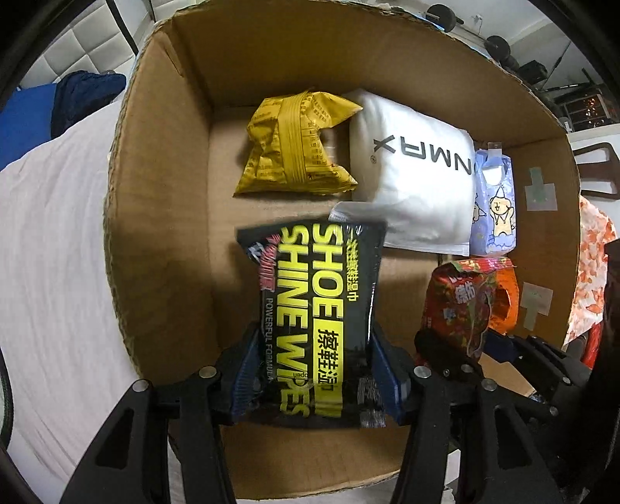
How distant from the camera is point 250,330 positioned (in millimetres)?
101

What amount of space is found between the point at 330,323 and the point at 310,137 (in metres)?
0.093

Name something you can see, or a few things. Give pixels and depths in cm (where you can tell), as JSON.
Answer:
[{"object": "blue mat", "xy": [23, 116]}, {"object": "white pack", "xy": [415, 175], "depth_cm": 12.5}, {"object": "cardboard box", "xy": [163, 233], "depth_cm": 9.3}, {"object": "yellow pack", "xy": [295, 147], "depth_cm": 11.6}, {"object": "white cloth", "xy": [50, 271]}]

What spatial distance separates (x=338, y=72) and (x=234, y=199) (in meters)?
0.111

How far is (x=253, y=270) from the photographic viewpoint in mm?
165

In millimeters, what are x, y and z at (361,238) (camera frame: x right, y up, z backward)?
(22, 11, -107)

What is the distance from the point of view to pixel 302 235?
10.8 cm

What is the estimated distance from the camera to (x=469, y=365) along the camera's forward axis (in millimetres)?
95

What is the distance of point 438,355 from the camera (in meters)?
0.113

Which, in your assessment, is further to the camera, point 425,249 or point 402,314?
point 402,314

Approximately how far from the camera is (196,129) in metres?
0.119

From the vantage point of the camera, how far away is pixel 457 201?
0.444 ft

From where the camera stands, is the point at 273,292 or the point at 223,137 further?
the point at 223,137

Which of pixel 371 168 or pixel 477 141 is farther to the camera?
pixel 477 141

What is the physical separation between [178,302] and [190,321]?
0.019 meters

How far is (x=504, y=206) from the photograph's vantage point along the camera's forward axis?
0.165 m

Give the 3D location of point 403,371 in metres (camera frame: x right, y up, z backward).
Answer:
(0.033, -0.039, -0.074)

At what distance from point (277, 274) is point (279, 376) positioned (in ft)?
0.153
